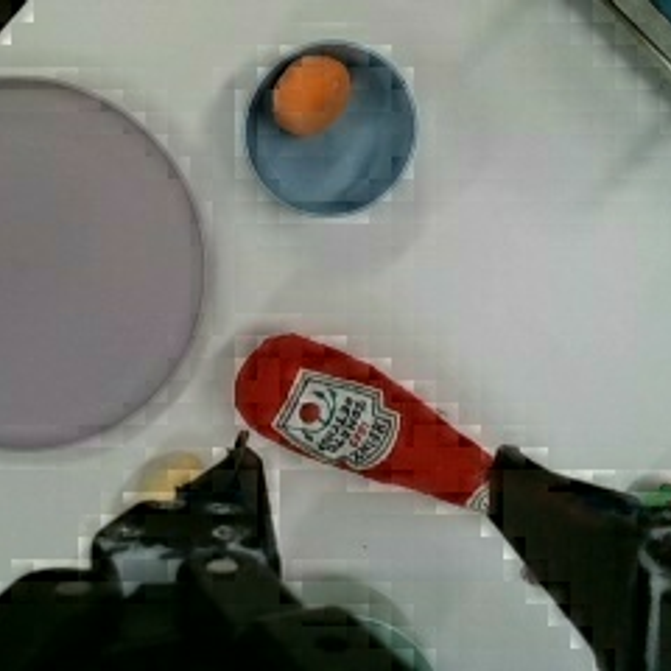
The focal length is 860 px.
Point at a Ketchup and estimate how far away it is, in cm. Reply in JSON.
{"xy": [356, 426], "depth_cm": 54.7}
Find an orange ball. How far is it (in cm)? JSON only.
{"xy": [311, 90], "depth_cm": 56.1}
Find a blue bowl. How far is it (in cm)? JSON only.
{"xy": [336, 132], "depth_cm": 57.2}
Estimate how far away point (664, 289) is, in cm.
60.1
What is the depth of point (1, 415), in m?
0.577
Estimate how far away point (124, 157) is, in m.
0.579
